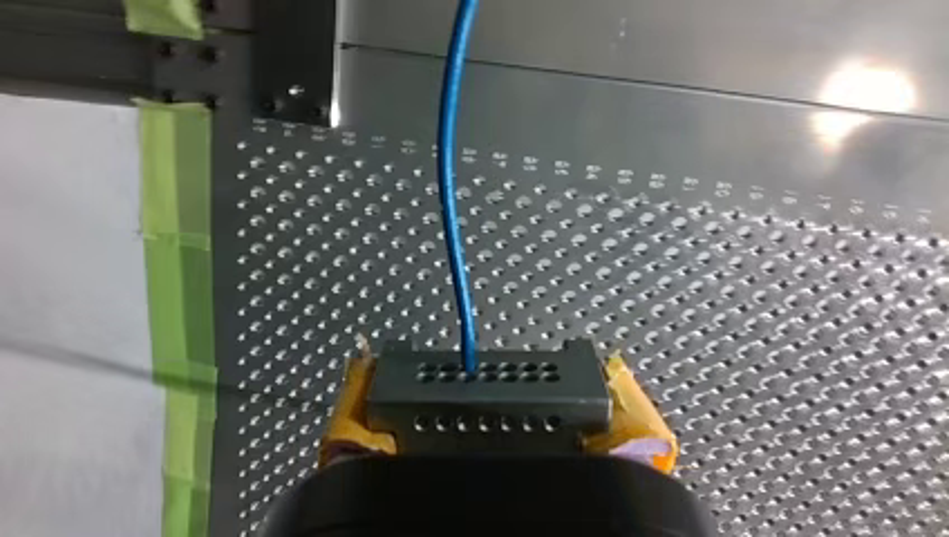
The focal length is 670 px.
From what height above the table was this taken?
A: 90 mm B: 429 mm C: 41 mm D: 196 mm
B

